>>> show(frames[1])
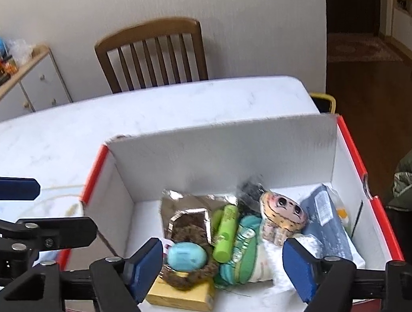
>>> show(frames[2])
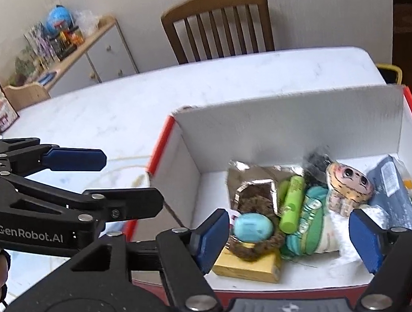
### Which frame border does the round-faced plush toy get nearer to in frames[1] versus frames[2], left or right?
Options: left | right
left

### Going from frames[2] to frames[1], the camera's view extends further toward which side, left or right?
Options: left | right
right

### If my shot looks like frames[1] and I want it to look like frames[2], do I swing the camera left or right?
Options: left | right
left

